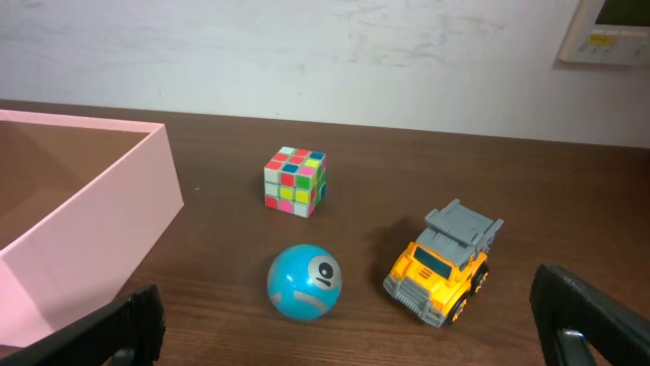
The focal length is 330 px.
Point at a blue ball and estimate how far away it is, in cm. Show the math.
Pixel: (304, 282)
Endpoints: (297, 318), (311, 245)
Size in the image = sqrt((311 - 297)**2 + (318 - 245)**2) = 74 px
Actual size ~ 5.5 cm
Depth = focal length * actual size / size in the image = 330 * 5.5 / 74 = 24.5 cm
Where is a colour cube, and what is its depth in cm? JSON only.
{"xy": [296, 182], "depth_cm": 36.1}
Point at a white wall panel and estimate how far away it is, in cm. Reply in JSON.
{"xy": [616, 24], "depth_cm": 48.2}
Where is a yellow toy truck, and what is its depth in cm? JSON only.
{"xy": [445, 263], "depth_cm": 25.2}
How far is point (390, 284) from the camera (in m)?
0.28
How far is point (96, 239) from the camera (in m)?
0.25
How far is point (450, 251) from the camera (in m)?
0.25
